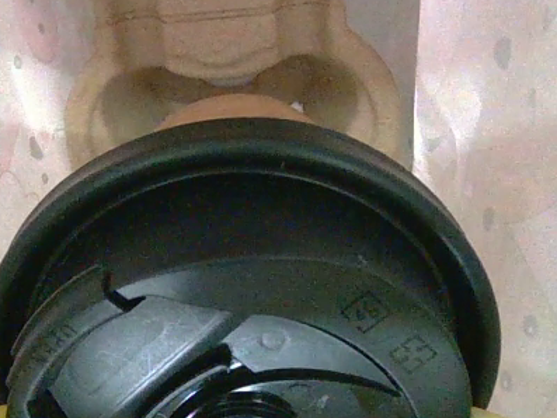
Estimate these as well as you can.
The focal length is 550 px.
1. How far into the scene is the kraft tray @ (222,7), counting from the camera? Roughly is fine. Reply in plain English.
From where the picture was taken, the kraft tray @ (222,7) is about 6 in away.
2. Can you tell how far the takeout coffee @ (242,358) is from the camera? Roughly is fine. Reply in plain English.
In this image, the depth of the takeout coffee @ (242,358) is roughly 3 in.
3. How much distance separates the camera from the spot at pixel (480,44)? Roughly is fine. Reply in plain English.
The depth of the spot at pixel (480,44) is 6 in.
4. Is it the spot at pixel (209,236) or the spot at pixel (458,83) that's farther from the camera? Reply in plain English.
Between the spot at pixel (458,83) and the spot at pixel (209,236), the one that lies farther from the camera is the spot at pixel (458,83).
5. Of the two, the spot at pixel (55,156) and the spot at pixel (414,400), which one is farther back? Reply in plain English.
Seen from the camera, of the spot at pixel (55,156) and the spot at pixel (414,400) the further one is the spot at pixel (55,156).
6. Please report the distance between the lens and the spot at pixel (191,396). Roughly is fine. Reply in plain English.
The spot at pixel (191,396) sits 3 in from the camera.
